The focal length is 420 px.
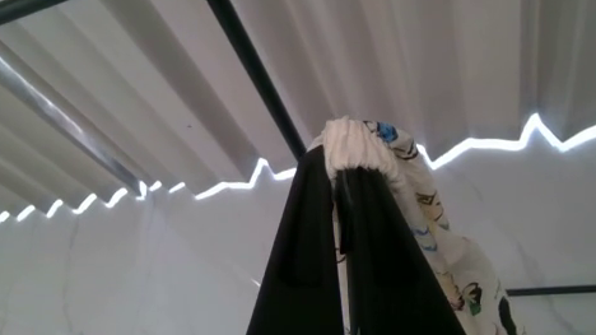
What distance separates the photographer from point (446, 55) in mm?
1112

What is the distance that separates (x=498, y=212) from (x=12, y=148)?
177.4 cm

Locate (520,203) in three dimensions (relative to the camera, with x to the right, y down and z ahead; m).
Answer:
(0.672, 0.108, 1.254)

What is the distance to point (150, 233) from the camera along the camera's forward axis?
167.3 cm

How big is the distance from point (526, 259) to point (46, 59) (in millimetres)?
1502

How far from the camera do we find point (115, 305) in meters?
1.57

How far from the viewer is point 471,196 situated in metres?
1.32

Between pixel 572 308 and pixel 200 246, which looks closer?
pixel 572 308

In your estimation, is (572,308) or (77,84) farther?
(77,84)

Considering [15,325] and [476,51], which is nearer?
[476,51]

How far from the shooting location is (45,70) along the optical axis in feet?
4.11

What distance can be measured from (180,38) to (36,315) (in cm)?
134.5

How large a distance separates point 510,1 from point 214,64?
77.1 centimetres

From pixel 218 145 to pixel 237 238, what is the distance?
349 millimetres

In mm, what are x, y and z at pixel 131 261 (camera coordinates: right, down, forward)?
(-660, 375, 1642)

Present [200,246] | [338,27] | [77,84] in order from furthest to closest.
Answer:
[200,246] > [77,84] > [338,27]

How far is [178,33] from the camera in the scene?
3.633 feet

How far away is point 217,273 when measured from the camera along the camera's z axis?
1.49 metres

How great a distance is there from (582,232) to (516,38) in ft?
1.88

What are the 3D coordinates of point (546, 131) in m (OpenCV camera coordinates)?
(0.798, -0.114, 1.328)

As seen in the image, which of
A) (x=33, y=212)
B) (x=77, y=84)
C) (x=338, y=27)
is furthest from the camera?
(x=33, y=212)

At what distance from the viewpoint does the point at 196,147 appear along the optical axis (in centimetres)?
147.5

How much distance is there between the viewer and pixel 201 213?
64.47 inches
